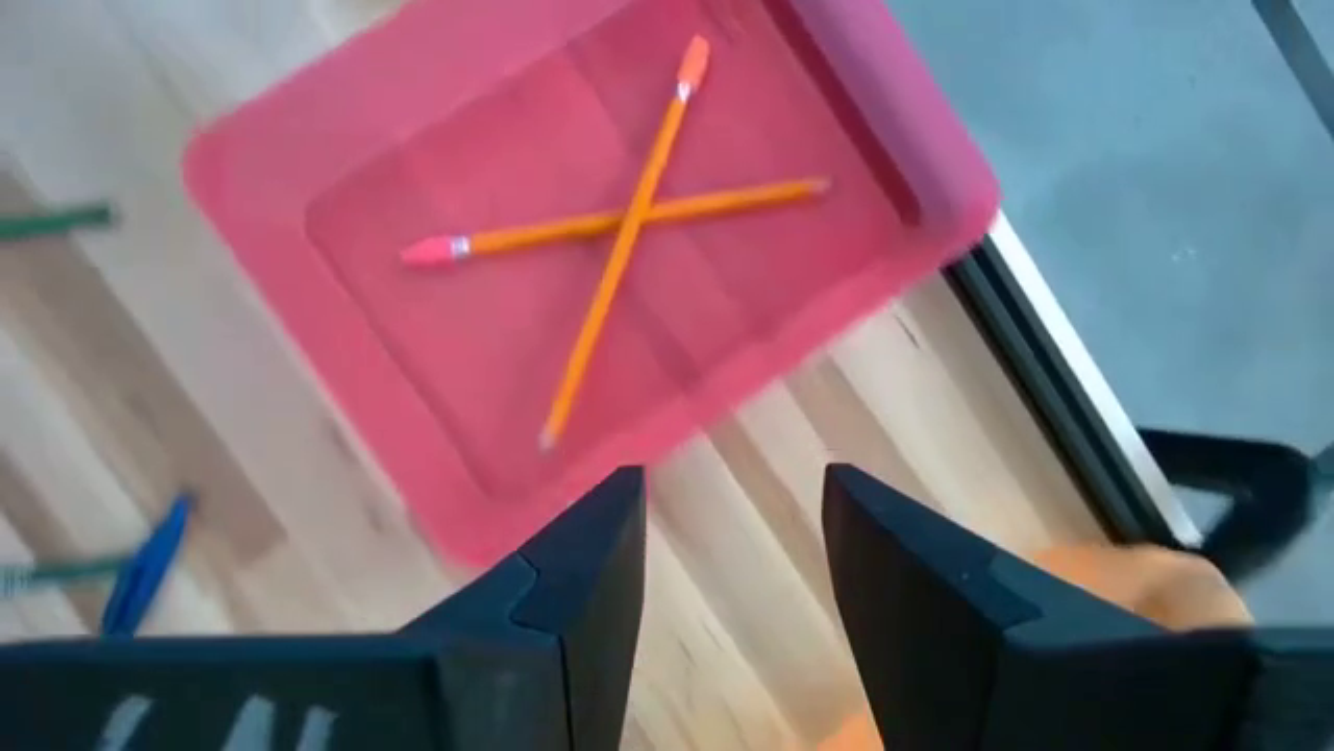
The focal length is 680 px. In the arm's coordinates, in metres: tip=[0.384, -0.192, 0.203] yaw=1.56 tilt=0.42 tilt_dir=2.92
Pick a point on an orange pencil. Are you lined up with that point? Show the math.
Orange pencil: pixel (697, 53)
Going straight down, the gripper lands at: (661, 438)
Error right in the image ~ 0.015 m
Error up in the image ~ 0.180 m
Image right, in the arm's axes = (cos(yaw), sin(yaw)) = (cos(1.56), sin(1.56)) = (0.011, 1.000)
Image up, in the arm's axes = (-sin(yaw), cos(yaw)) = (-1.000, 0.011)
Move = error right * image right + error up * image up = 0.015 * (0.011, 1.000) + 0.180 * (-1.000, 0.011) = (-0.180, 0.017) m
Target = tip + move = (0.384, -0.192) + (-0.180, 0.017) = (0.204, -0.175) m
Distance to move = sqrt((-0.180)**2 + 0.017**2) = 0.181 m
Lined up (within 0.02 m)? 0.181 >= 0.02, so no
